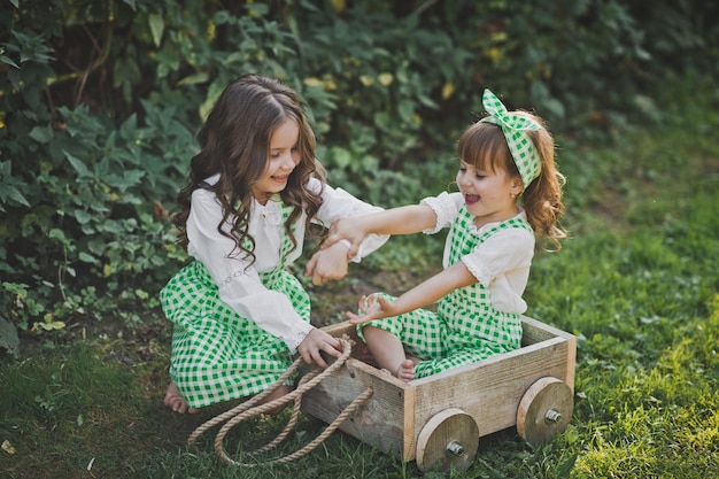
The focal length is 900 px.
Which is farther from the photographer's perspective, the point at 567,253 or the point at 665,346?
the point at 567,253

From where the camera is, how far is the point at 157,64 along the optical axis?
4.60m

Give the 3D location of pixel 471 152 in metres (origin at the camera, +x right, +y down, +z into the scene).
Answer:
(0.39, -0.30, 3.09)

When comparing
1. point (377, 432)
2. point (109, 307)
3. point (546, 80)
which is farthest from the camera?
point (546, 80)

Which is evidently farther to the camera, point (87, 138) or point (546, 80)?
point (546, 80)

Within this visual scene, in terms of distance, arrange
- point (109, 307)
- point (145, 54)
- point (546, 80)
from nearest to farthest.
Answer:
1. point (109, 307)
2. point (145, 54)
3. point (546, 80)

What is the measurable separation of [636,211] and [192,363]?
3519 mm

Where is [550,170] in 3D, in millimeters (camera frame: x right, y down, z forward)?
(678, -244, 3182)

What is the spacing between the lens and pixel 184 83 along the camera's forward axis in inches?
180

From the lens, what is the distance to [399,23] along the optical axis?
18.9 ft

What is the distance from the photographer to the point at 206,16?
4.68 meters

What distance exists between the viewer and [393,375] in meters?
3.14

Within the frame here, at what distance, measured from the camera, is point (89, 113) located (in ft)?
14.3

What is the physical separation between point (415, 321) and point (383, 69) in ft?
8.56

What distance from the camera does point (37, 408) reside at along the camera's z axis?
10.6 ft

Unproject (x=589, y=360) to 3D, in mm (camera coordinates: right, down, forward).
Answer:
(964, 505, 3756)

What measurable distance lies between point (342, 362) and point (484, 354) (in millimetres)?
517

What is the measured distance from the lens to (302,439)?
3.15 metres

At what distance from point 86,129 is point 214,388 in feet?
5.28

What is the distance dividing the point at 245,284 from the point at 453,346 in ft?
2.60

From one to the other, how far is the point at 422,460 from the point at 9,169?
80.9 inches

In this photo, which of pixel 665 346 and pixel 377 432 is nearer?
pixel 377 432

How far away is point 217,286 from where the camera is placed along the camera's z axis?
3.31 metres
